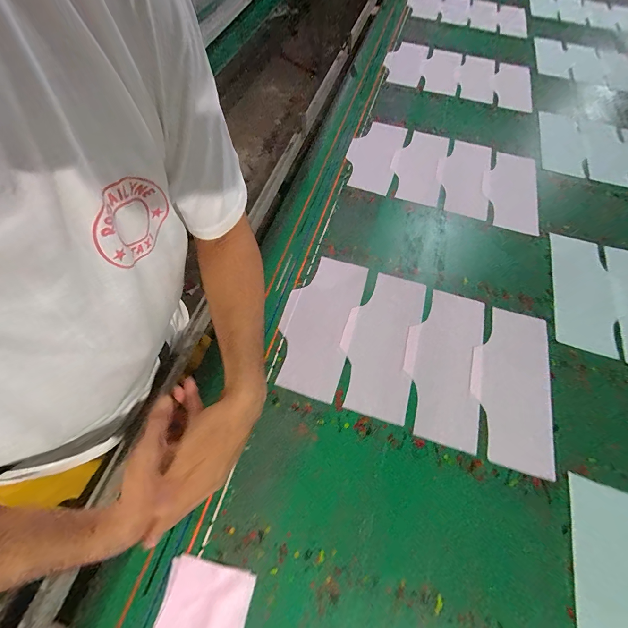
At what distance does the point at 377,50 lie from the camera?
1.029m

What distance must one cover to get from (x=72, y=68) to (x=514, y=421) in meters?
0.668

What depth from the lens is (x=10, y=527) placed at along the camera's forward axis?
27.6 cm

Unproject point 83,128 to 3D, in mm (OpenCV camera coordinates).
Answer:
(-149, -120, 198)

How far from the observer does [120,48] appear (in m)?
0.196

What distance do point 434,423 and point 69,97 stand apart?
1.858ft

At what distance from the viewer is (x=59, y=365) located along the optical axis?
0.856ft

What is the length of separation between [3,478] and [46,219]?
43.8cm

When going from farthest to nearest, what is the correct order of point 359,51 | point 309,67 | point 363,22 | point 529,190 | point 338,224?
point 309,67 > point 363,22 > point 359,51 > point 529,190 > point 338,224

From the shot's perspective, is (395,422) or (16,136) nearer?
(16,136)

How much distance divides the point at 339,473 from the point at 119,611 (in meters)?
0.324

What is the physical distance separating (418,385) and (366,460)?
158mm

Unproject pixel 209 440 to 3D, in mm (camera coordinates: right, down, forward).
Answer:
(-109, 131, 319)

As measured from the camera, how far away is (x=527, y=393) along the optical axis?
21.08 inches

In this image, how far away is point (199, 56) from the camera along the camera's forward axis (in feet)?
0.805

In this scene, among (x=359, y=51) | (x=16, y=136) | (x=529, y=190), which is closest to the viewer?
(x=16, y=136)

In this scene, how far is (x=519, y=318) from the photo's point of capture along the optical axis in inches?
23.87

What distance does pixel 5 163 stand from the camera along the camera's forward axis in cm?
17.0

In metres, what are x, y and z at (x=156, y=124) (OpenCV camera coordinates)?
(-0.124, -0.148, 0.240)

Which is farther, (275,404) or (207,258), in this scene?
(275,404)

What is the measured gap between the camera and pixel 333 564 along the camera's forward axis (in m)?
0.413

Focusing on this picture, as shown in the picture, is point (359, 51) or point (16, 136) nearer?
point (16, 136)

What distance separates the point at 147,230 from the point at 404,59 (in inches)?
44.62
